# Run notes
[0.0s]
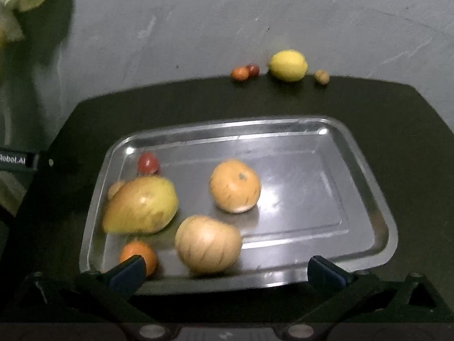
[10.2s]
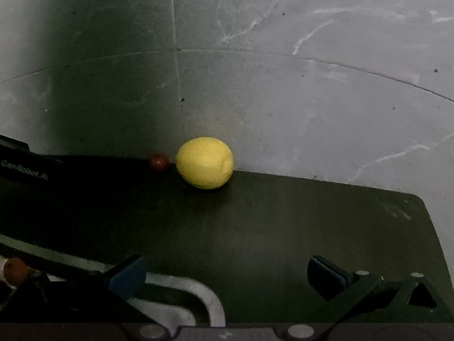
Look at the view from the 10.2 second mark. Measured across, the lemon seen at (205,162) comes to 5 cm.
